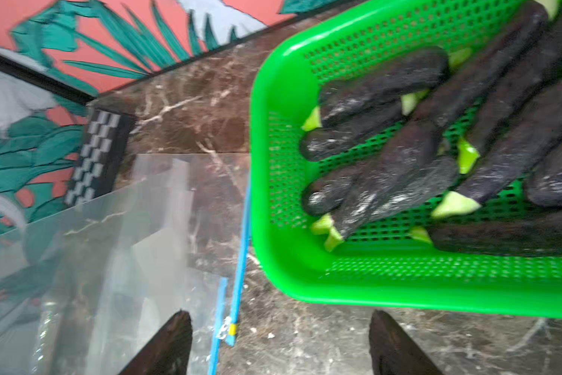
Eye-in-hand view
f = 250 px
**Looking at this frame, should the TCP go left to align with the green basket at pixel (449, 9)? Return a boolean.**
False

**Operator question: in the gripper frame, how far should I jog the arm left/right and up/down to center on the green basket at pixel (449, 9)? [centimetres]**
Go 16.3 cm right and 11.5 cm up.

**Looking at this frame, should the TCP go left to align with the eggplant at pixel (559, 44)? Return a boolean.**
False

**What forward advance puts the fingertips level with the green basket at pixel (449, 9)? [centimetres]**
22.2 cm or so.

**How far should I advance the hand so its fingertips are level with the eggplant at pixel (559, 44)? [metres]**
The eggplant at pixel (559, 44) is 0.186 m ahead.

